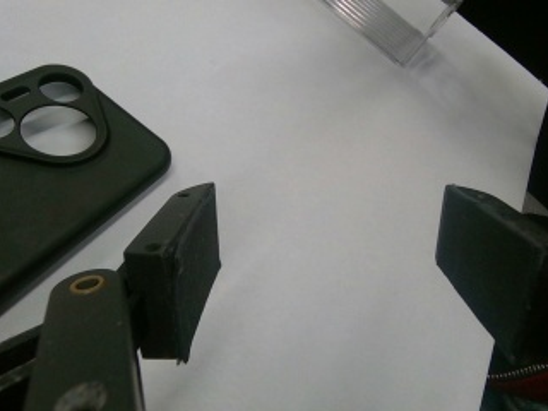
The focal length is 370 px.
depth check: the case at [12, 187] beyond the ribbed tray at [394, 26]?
no
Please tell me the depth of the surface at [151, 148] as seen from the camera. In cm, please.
18.4 cm
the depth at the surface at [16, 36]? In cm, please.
20.0 cm
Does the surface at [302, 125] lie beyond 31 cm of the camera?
no
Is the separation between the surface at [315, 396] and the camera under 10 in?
yes
